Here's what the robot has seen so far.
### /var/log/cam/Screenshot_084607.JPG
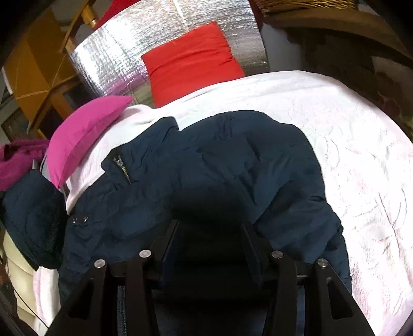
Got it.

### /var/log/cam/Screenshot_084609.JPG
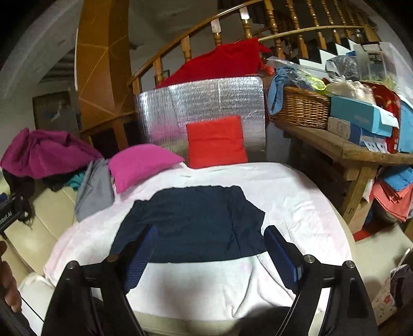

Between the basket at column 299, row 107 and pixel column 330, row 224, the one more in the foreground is pixel column 330, row 224.
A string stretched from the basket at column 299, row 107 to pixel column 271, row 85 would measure 7.4 inches.
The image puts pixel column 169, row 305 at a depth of 11.4 inches.
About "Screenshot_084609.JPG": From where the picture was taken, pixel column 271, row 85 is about 26.2 inches away.
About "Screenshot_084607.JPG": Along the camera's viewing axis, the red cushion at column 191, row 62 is 19.9 inches out.
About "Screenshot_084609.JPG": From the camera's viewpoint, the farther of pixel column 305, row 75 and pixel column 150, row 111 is pixel column 150, row 111.
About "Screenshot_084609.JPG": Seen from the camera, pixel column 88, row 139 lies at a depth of 38.3 inches.
